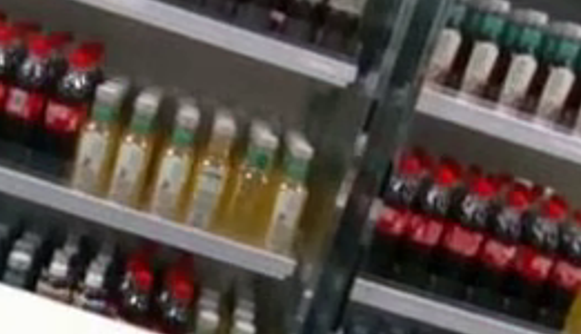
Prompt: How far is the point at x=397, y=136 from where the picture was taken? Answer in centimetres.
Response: 122.1 centimetres

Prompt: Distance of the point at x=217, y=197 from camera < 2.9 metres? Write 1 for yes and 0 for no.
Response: 1

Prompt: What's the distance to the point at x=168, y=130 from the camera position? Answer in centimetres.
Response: 130.8 centimetres

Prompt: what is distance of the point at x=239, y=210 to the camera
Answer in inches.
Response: 51.6 inches

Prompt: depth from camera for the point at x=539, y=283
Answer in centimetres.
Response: 139.5 centimetres

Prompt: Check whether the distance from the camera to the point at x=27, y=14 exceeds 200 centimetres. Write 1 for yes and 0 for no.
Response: 0

